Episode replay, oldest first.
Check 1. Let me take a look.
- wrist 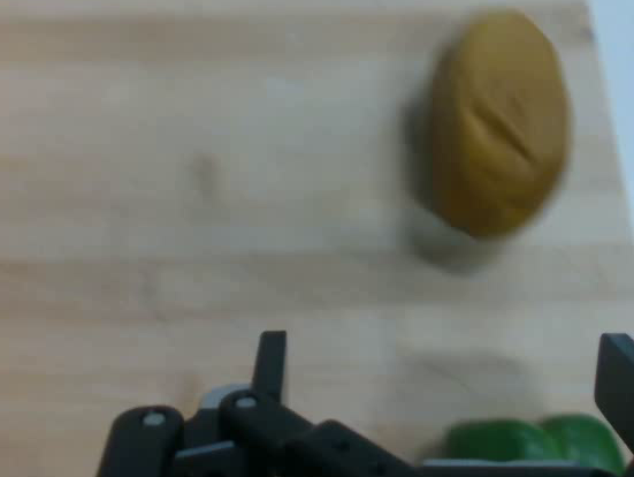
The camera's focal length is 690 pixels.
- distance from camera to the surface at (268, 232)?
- 31.2 cm
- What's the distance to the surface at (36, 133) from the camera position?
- 32.5 cm
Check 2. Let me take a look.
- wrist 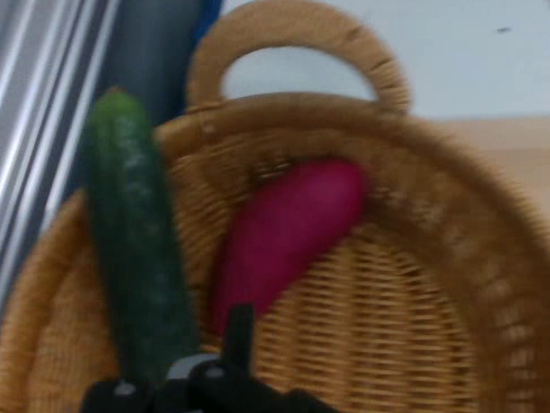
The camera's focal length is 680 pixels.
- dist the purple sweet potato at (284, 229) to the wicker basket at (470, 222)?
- 8.9 cm
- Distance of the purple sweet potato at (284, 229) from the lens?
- 33.4 cm
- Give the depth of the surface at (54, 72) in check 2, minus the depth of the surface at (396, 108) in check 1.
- 22.0 cm
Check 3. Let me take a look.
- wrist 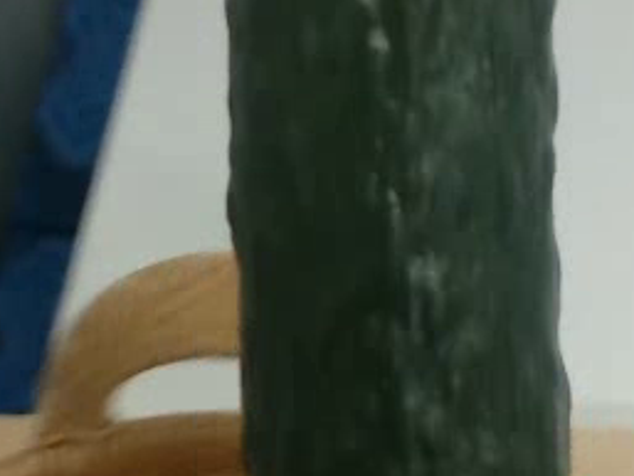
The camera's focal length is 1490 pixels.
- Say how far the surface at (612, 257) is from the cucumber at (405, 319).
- 33.8 cm
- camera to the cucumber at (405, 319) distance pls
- 13.1 cm
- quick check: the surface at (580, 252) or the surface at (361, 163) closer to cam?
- the surface at (361, 163)
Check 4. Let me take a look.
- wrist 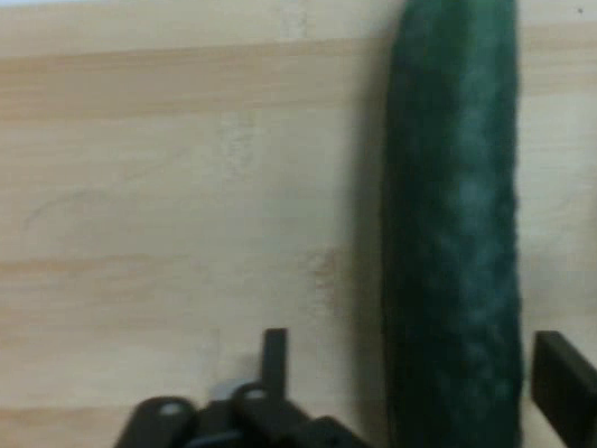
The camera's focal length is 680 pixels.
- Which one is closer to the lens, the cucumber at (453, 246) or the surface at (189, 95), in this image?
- the cucumber at (453, 246)
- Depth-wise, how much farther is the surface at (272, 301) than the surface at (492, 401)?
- 5.8 cm
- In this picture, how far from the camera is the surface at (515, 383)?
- 16.9 cm
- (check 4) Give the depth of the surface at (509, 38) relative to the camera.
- 18.8 cm
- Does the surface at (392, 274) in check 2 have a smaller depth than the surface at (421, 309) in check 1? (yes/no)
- no
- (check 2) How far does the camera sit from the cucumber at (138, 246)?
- 30.4 cm
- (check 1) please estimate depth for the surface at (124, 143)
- 32.3 cm
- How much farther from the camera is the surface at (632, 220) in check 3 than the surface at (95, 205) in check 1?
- 14.8 cm
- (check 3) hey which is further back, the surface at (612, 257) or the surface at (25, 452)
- the surface at (612, 257)
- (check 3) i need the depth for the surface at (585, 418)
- 44.1 cm
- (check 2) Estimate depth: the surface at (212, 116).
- 33.7 cm
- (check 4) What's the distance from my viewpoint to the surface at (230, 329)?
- 22.1 cm
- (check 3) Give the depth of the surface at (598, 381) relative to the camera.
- 44.5 cm
